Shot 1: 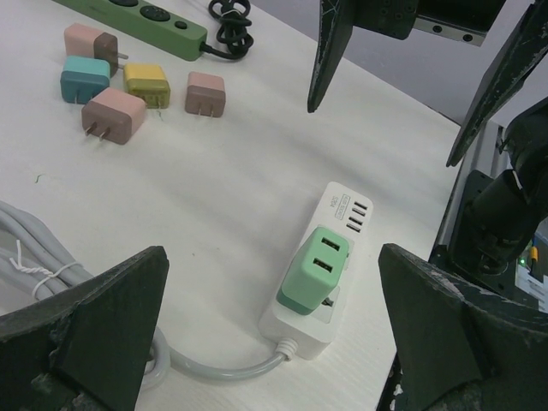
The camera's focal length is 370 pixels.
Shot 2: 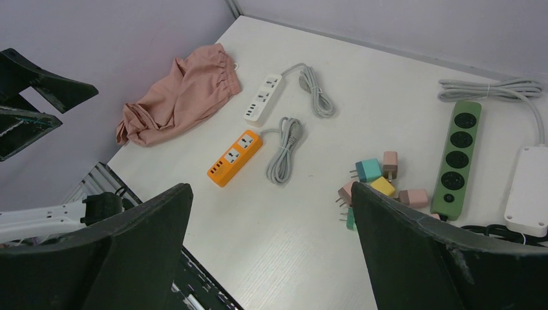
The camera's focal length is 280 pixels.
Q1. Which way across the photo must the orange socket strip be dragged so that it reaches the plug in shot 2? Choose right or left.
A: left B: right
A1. B: right

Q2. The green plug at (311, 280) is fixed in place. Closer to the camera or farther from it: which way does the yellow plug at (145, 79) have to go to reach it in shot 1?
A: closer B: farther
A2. A: closer

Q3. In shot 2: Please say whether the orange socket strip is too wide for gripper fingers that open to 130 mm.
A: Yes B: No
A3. B: No

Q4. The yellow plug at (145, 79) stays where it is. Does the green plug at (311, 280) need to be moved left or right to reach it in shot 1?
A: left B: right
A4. A: left

